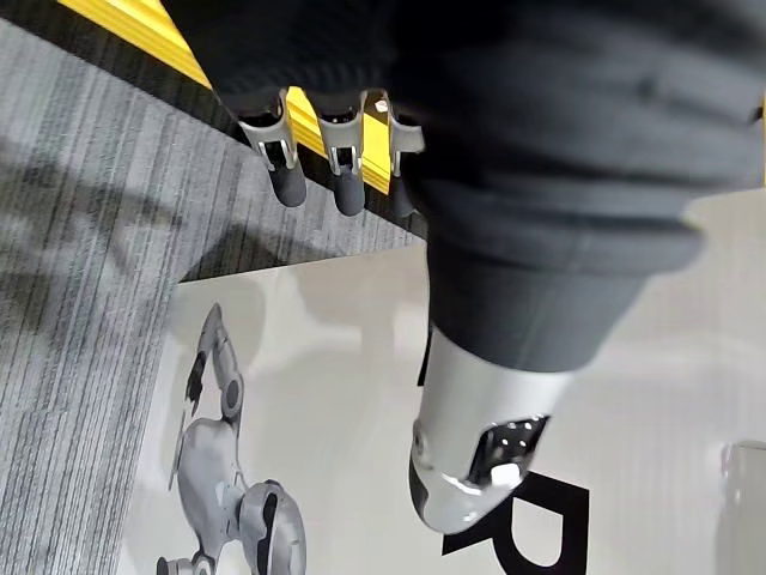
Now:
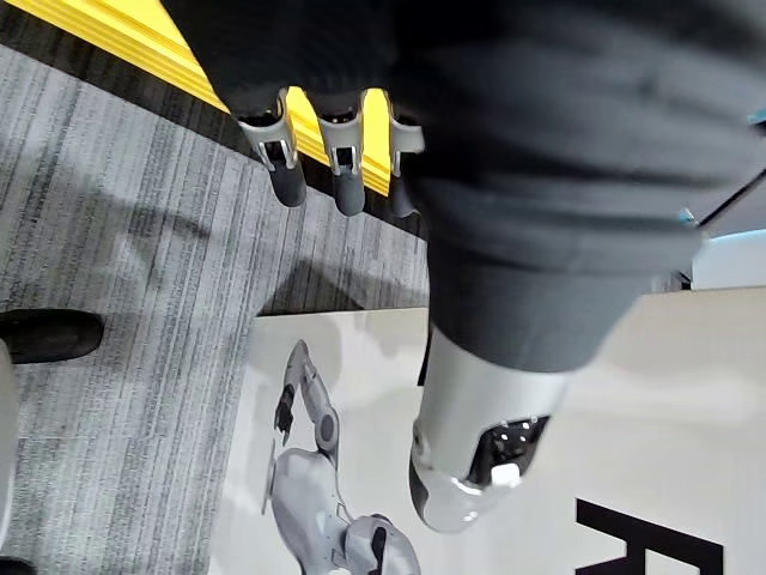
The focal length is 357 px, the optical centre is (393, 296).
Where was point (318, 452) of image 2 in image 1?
[223, 420]
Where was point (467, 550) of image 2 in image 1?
[347, 511]
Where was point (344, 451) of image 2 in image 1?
[247, 417]
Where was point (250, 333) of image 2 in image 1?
[171, 301]
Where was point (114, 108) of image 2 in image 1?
[12, 43]
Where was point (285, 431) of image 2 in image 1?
[194, 401]
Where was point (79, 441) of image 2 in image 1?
out of view
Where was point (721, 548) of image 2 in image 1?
[587, 492]
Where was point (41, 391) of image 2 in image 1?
out of view
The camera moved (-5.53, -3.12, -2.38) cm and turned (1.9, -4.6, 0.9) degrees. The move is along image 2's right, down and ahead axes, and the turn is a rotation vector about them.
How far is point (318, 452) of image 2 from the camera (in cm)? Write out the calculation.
In image 1: (223, 420)
Lens distortion: small
Without the rotation = (223, 420) rotated by (-1.9, 4.6, -0.9) degrees = (257, 431)
Disparity in x = 257 - 318 = -61 px
Pixels from centre = 257 - 393 = -136 px
Depth = (focal length * move right - pixels from centre * move ahead) / disparity = (357 * (-5.53) - (-136) * (-2.38)) / (-61) = (-1974.21 - 323.68) / (-61) = -2297.89 / (-61) = 37.7 cm
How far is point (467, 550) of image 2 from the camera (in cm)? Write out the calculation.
In image 1: (347, 511)
Lens distortion: small
Without the rotation = (347, 511) rotated by (-1.9, 4.6, -0.9) degrees = (379, 526)
Disparity in x = 379 - 467 = -88 px
Pixels from centre = 379 - 393 = -14 px
Depth = (focal length * move right - pixels from centre * move ahead) / disparity = (357 * (-5.53) - (-14) * (-2.38)) / (-88) = (-1974.21 - 33.32) / (-88) = -2007.53 / (-88) = 22.8 cm
